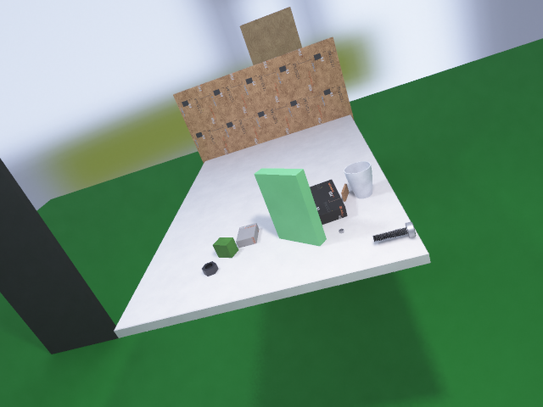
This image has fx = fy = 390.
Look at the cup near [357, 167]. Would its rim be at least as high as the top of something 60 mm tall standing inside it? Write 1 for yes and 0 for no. 1
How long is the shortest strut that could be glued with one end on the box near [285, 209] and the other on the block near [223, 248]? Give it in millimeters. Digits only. 128
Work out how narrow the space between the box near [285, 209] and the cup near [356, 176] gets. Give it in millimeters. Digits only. 195
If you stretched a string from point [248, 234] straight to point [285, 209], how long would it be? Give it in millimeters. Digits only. 184
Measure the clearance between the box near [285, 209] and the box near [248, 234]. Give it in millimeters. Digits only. 71
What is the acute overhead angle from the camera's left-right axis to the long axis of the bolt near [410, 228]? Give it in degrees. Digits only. 4
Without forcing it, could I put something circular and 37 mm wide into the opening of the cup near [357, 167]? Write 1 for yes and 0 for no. 1
